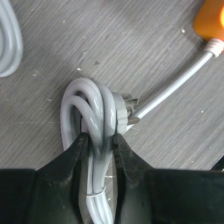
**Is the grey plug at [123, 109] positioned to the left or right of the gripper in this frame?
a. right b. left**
a. right

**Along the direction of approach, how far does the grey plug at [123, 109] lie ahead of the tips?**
11 millimetres

